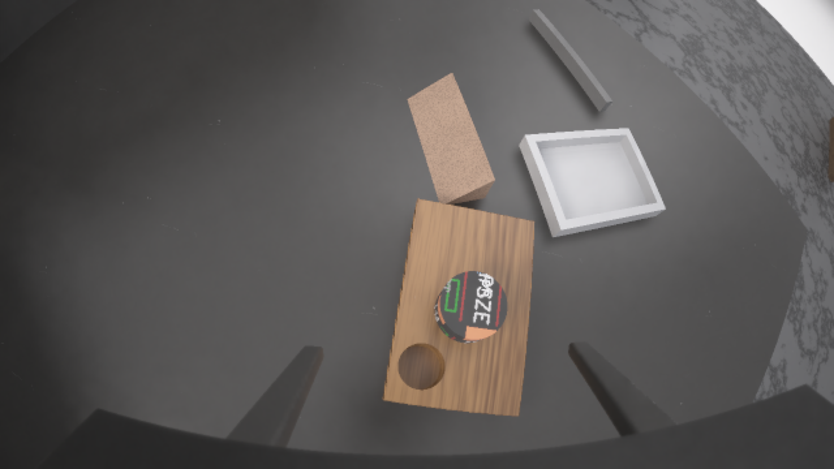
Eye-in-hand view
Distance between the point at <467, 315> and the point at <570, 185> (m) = 0.173
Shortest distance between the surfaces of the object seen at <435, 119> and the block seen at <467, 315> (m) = 0.009
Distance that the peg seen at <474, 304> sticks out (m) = 0.023
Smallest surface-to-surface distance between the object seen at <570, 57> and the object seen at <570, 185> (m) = 0.034
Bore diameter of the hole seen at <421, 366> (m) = 0.032
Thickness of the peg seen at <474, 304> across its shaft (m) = 0.045
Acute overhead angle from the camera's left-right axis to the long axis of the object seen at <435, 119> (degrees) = 76
